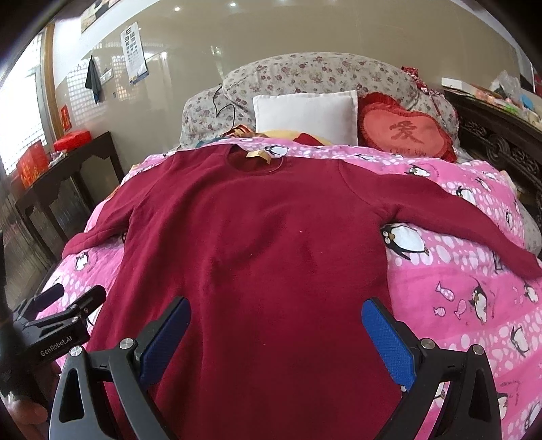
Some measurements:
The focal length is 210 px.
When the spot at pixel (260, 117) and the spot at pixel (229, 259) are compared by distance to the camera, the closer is the spot at pixel (229, 259).
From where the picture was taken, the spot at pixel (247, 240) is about 23.0 cm away.
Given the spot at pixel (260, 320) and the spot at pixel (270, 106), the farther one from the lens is the spot at pixel (270, 106).
